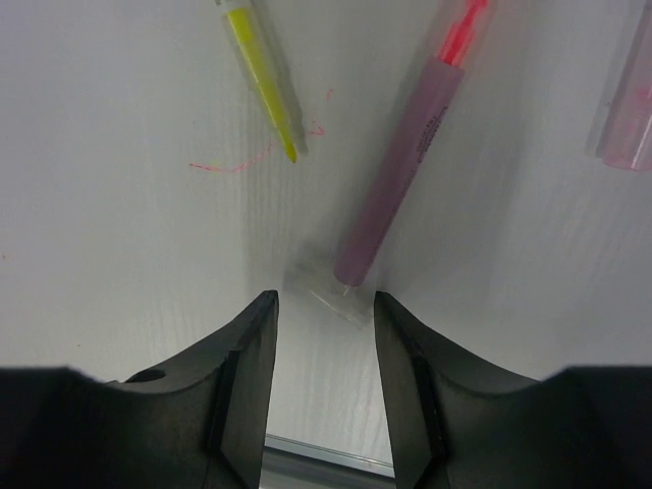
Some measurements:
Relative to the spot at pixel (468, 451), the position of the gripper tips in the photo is higher.
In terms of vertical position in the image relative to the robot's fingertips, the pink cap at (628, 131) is further up.
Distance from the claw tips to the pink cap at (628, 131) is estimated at 107 millimetres.
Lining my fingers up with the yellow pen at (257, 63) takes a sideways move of 19 millimetres left.
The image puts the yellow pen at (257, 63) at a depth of 116 millimetres.
